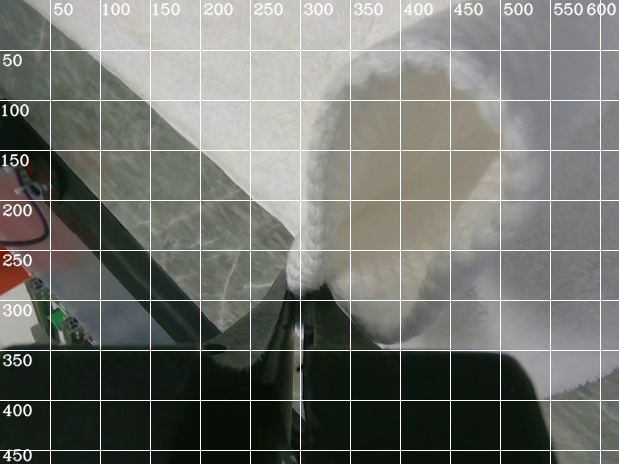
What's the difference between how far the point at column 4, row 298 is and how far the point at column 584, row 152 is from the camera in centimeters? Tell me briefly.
Close to 104.5cm.
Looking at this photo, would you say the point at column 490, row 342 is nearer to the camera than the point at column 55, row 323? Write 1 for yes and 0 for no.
1
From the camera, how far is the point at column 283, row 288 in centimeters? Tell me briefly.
The point at column 283, row 288 sits about 12.0cm away.
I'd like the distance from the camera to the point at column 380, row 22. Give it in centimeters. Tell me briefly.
16.3cm from the camera.
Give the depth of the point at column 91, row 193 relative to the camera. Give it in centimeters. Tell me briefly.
Its depth is about 44.1cm.
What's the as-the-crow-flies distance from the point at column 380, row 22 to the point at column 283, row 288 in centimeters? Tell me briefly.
Straight line: 12.2cm.
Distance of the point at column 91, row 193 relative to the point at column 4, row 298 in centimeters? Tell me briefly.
They're about 107.1cm apart.
